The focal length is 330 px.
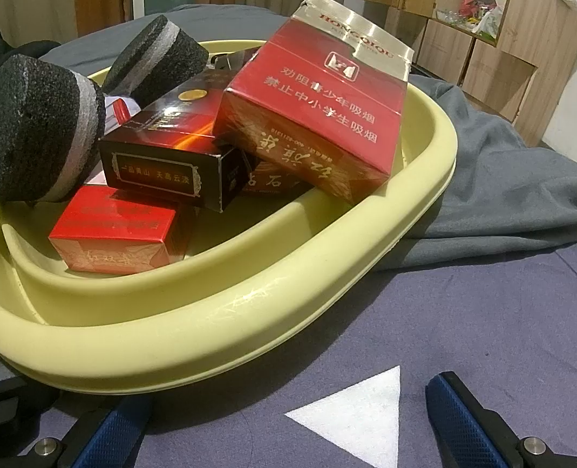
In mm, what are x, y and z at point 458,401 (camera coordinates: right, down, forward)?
(49, 46, 76)

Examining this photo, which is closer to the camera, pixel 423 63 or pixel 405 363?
pixel 405 363

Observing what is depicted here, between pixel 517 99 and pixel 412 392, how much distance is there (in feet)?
5.86

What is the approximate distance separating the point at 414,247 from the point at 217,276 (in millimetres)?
86

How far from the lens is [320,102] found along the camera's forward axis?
8.8 centimetres

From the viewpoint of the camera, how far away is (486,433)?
2.44 inches

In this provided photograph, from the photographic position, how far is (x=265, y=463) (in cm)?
8.1

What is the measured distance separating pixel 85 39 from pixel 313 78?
60.6 centimetres

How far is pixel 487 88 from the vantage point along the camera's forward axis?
1380 mm

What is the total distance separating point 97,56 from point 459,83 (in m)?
1.76

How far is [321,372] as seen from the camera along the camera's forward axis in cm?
10.3

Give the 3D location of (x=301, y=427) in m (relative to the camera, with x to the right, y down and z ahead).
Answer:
(0.004, 0.059, 0.089)

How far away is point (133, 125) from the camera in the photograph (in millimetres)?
96

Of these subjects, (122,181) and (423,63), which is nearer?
(122,181)

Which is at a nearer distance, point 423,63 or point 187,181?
point 187,181

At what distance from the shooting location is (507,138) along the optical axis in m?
0.20

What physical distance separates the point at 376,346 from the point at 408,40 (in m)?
2.04

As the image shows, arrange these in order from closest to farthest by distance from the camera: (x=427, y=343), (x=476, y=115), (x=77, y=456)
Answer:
(x=77, y=456), (x=427, y=343), (x=476, y=115)

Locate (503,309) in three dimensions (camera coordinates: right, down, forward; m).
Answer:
(0.095, 0.030, 0.121)

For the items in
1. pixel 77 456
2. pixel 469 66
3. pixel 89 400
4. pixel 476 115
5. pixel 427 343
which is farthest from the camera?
pixel 469 66

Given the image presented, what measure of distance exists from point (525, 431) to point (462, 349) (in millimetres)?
43

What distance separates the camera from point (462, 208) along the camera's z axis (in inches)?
6.42

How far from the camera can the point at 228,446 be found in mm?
84
